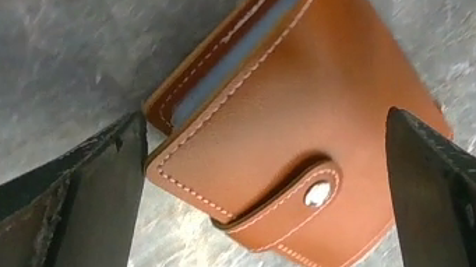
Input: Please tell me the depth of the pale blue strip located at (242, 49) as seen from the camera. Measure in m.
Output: Around 0.149 m.
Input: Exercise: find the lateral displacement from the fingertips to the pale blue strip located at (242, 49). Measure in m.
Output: Roughly 0.006 m left for the pale blue strip located at (242, 49).
